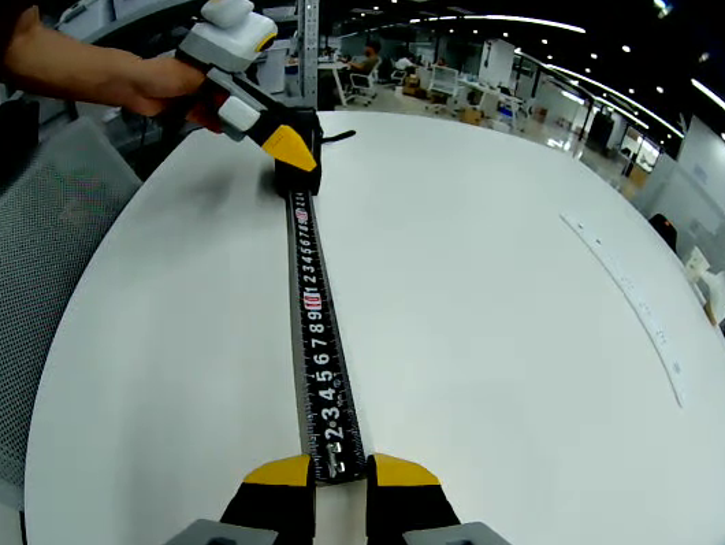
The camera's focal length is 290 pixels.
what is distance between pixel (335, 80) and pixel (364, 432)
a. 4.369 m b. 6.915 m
a

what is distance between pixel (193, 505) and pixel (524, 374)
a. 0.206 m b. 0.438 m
a

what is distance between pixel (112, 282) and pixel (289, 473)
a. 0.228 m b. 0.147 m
a

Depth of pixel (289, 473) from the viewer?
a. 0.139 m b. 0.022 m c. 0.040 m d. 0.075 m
d

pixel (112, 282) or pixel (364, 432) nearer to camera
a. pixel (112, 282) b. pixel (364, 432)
b

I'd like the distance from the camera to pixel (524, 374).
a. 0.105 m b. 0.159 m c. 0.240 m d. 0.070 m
b

